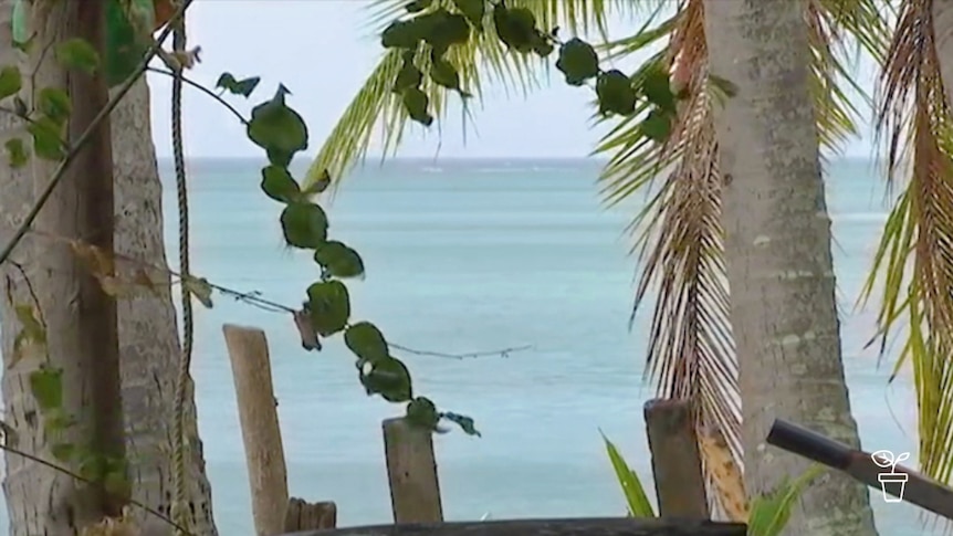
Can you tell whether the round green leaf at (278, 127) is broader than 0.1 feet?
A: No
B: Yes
B
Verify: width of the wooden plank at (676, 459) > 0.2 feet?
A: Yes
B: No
A
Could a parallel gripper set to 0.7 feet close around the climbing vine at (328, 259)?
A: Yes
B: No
A
